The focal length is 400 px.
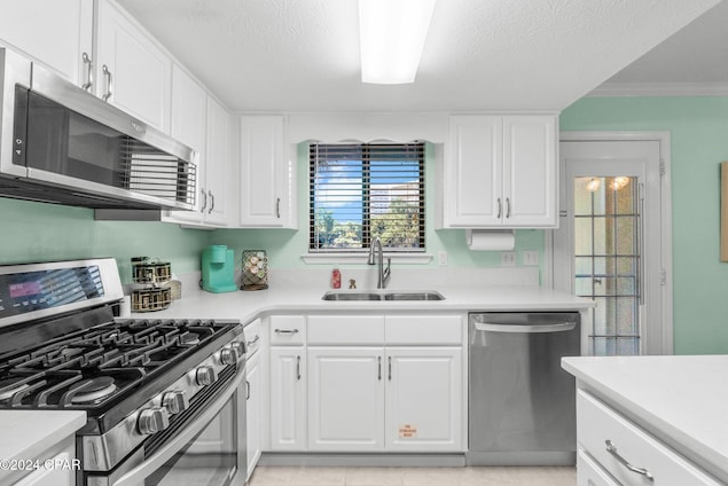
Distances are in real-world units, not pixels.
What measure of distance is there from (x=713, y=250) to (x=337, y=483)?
3133mm

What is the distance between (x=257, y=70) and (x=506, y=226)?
5.89 feet

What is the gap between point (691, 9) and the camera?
156 centimetres

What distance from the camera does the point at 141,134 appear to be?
129 centimetres

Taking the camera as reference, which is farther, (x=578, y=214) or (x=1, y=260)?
(x=578, y=214)

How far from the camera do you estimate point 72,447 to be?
0.83 meters

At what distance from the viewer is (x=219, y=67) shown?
2049 millimetres

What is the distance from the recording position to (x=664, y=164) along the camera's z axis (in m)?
3.01

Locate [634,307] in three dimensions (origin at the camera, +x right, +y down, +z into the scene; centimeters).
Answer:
(202, 48, 302)

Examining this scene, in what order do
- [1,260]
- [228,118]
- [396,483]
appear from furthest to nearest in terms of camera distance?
[228,118], [396,483], [1,260]

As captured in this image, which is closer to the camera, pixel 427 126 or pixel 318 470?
pixel 318 470

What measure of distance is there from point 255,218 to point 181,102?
0.92 metres

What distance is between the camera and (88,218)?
5.75 feet

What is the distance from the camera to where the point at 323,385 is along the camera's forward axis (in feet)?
7.36

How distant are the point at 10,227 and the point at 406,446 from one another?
80.8 inches

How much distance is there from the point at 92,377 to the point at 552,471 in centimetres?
232

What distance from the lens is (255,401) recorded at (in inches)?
81.2

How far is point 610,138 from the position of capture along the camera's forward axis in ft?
9.87

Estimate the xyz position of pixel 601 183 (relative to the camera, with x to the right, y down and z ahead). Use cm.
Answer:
(177, -44, 301)

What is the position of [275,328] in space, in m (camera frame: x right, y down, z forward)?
(-0.49, 0.47, 2.25)

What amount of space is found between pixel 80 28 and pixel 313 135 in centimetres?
156

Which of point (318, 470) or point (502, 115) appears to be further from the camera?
point (502, 115)

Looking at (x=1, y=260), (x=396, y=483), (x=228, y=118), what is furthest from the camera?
(x=228, y=118)
